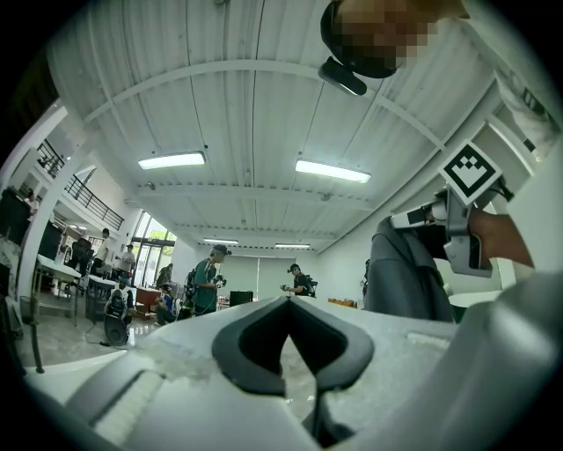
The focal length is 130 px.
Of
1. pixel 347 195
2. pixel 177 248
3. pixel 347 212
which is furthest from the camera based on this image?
pixel 177 248

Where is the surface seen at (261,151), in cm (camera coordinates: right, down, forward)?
(-35.9, -113.2, 176.7)

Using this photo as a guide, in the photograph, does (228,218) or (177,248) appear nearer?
(228,218)

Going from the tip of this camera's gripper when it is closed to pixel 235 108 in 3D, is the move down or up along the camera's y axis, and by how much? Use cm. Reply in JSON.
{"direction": "up", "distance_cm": 145.9}

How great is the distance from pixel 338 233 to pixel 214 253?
12.246 ft

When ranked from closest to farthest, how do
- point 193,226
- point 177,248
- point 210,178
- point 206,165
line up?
point 206,165 < point 210,178 < point 193,226 < point 177,248

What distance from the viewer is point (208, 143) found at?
1540mm

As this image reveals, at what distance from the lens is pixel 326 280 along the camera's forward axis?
5.222 meters

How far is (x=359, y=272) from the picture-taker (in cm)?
344.6

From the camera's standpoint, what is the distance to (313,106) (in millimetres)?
1193

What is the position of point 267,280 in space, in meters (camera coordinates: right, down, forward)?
(-0.721, 1.995, 4.988)

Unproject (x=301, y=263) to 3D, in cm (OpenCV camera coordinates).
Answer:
(59.6, 137.2, 520.8)

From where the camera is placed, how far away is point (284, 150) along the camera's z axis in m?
1.753

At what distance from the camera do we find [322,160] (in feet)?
6.282

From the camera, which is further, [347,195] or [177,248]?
[177,248]

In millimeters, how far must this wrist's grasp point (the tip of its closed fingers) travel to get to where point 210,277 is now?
1964

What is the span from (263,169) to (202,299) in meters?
2.111

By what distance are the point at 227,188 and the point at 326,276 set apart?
15.629 feet

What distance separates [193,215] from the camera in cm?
321.6

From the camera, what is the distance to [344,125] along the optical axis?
4.530ft

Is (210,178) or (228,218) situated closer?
(210,178)

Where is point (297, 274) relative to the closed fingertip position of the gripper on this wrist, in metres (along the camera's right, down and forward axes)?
(0.240, 0.923, 2.696)

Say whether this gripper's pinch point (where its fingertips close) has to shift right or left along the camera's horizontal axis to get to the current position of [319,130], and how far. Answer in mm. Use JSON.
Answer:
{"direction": "right", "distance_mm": 426}

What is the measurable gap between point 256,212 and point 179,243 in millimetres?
3991

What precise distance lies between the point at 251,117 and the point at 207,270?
2047 millimetres

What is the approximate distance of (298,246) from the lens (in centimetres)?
450.6

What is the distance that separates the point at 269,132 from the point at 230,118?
20.40 inches
